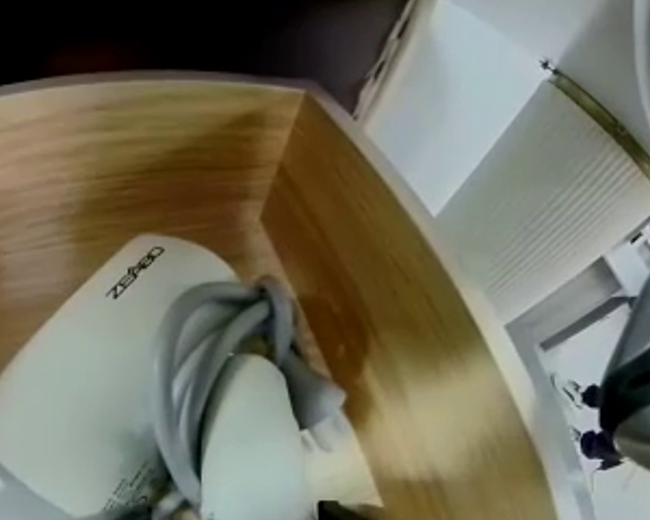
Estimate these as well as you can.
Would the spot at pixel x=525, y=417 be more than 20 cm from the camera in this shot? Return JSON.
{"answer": false}
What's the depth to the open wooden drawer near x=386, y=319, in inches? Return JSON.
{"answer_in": 6.0}
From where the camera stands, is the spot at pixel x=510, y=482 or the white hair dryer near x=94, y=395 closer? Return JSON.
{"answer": "white hair dryer near x=94, y=395"}
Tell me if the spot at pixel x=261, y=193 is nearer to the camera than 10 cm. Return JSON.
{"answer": false}
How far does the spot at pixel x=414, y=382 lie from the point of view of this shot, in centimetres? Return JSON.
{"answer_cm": 13.8}
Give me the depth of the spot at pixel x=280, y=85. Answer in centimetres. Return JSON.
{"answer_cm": 17.3}
